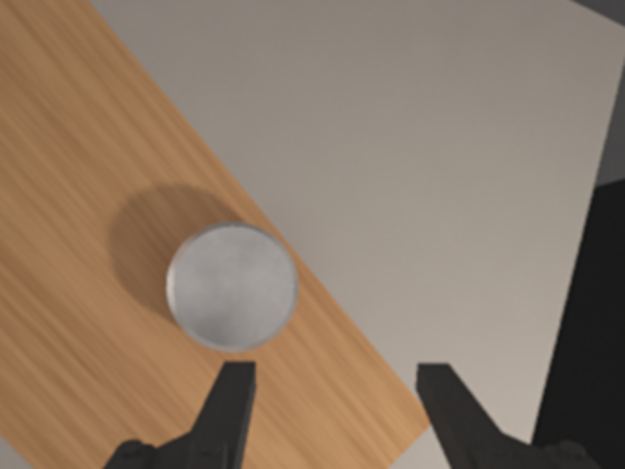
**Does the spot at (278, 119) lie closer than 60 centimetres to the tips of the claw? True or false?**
true

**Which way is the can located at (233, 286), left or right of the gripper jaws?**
left

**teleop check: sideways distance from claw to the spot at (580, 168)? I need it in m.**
0.224 metres right

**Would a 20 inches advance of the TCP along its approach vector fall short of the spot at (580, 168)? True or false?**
false

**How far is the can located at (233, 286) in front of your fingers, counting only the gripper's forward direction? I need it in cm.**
around 17.9 centimetres

